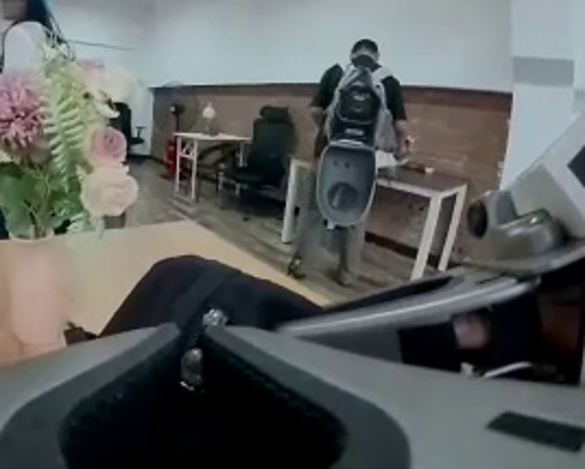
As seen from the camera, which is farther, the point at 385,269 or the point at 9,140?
the point at 385,269

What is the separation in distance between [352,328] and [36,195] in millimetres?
248

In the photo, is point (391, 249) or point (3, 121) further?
point (391, 249)

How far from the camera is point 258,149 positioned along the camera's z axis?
3540mm

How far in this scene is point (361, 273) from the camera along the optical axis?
259.9 cm

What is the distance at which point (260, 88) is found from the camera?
11.533ft

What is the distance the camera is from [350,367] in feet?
0.282

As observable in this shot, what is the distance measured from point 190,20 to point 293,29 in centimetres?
188.3

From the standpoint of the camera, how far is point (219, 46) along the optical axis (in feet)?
12.154

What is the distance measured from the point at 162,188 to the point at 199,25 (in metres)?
2.384

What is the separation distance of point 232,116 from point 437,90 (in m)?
2.355

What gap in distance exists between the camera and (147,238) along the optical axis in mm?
630

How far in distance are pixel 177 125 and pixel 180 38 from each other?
1.371 metres

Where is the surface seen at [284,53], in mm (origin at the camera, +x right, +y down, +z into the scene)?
(5, -1905, 3219)

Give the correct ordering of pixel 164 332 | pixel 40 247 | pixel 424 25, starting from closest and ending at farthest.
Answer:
1. pixel 164 332
2. pixel 40 247
3. pixel 424 25

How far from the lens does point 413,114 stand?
2685 millimetres

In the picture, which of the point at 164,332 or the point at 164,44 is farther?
the point at 164,44

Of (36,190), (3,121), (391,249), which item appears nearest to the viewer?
(3,121)

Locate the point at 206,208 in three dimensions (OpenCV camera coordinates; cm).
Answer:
(-91.0, -26.9, 346.0)

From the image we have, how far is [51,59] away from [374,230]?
3074mm

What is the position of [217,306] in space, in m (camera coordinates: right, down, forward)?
(-0.032, 0.033, 0.147)

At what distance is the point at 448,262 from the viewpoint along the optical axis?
2779 millimetres

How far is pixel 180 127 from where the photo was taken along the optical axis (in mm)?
4494
